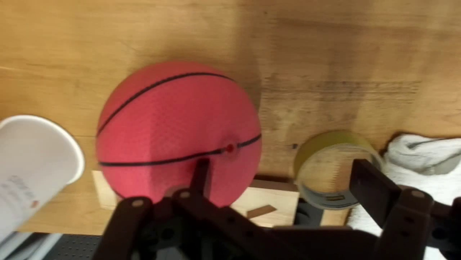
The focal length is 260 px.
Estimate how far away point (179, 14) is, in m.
0.211
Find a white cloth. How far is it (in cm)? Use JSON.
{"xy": [421, 158], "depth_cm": 25.1}
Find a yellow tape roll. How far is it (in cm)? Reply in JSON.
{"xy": [336, 139], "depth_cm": 24.5}
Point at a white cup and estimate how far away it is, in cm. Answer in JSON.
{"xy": [42, 161], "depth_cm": 24.0}
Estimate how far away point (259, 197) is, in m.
0.275
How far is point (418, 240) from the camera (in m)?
0.081
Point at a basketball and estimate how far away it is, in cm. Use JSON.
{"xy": [178, 118], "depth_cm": 15.2}
